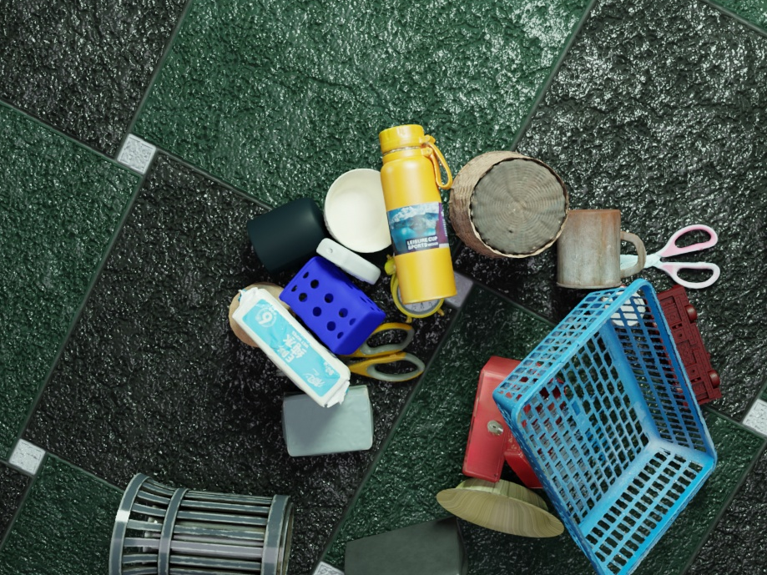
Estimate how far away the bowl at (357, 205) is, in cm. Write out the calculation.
Opposite edges: (360, 168), (360, 253)
Physical size parallel to the image plane ≈ 11.9 cm
Size in the image = 253 - 168 = 85 px
Focal length ≈ 770 px
Depth = focal length · physical size / size in the image = 770 · 11.9 / 85 = 107.8 cm
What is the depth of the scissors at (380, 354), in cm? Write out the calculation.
Opposite edges: (347, 362), (423, 362)
Physical size parallel to the image plane ≈ 11.3 cm
Size in the image = 423 - 347 = 76 px
Depth = focal length · physical size / size in the image = 770 · 11.3 / 76 = 114.5 cm
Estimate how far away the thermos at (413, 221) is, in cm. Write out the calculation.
Opposite edges: (408, 124), (433, 312)
Physical size parallel to the image plane ≈ 25.4 cm
Size in the image = √((433 - 408)² + (312 - 124)²) = 190 px
Depth = focal length · physical size / size in the image = 770 · 25.4 / 190 = 102.9 cm
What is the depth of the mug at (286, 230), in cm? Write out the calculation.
Opposite edges: (254, 249), (323, 220)
Physical size parallel to the image plane ≈ 10.7 cm
Size in the image = √((323 - 254)² + (249 - 220)²) = 75 px
Depth = focal length · physical size / size in the image = 770 · 10.7 / 75 = 109.9 cm
